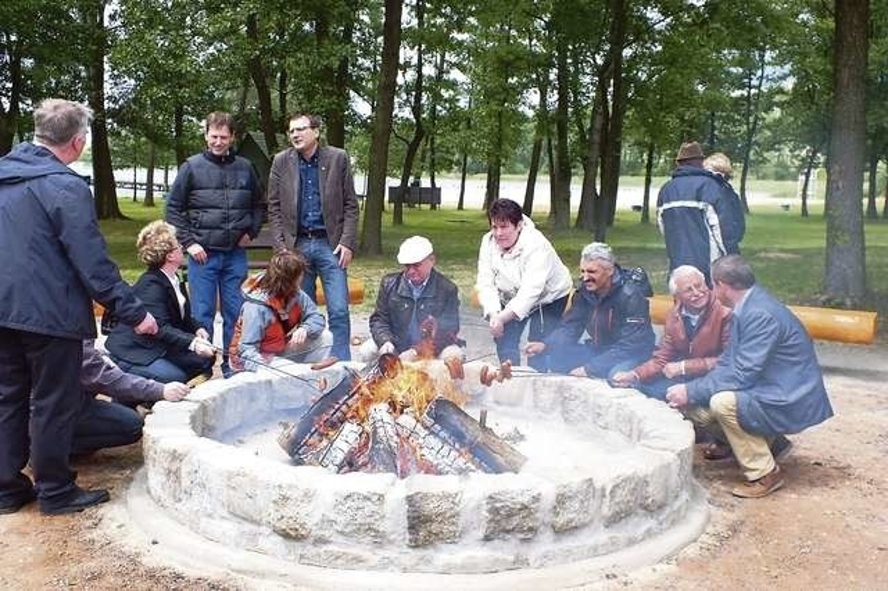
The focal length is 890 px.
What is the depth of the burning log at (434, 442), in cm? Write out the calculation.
Edges: (396, 465), (475, 465)
Actual size ≈ 36.8 cm
Size in the image = 475 - 396 = 79 px
Distance = focal length × actual size / size in the image = 890 × 36.8 / 79 = 414.6 cm
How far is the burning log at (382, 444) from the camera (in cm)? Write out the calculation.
Edges: (381, 404), (385, 473)
Actual size ≈ 31.9 cm
Size in the image = √((385 - 381)² + (473 - 404)²) = 69 px
Distance = focal length × actual size / size in the image = 890 × 31.9 / 69 = 411.5 cm
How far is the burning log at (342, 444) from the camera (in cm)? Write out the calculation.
Edges: (349, 422), (334, 472)
Actual size ≈ 24.9 cm
Size in the image = √((349 - 334)² + (472 - 422)²) = 52 px
Distance = focal length × actual size / size in the image = 890 × 24.9 / 52 = 426.2 cm
